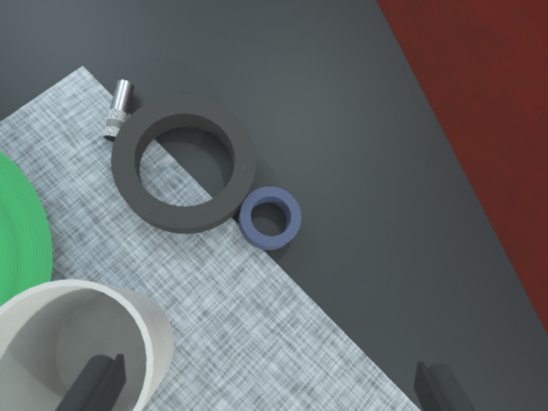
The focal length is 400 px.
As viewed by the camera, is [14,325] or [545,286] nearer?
[14,325]

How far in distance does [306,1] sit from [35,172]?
0.957 ft

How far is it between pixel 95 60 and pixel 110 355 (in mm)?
243

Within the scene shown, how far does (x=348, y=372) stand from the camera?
30.7 cm

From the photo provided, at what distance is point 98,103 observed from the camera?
33.1 cm

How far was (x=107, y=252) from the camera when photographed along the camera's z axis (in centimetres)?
30.2

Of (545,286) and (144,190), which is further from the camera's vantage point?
(545,286)

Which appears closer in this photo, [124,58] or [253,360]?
[253,360]

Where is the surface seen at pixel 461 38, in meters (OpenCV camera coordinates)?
(0.248, -0.221, 0.523)

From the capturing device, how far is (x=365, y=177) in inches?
13.88

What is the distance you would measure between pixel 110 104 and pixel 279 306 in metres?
0.22

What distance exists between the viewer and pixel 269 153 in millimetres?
345

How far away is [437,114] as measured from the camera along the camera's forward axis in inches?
24.18

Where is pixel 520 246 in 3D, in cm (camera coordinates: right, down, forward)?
(34.2, 5.6, 55.0)

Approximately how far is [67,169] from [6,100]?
3.09 inches

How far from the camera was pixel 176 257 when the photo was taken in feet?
1.01

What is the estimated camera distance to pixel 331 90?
0.37 metres
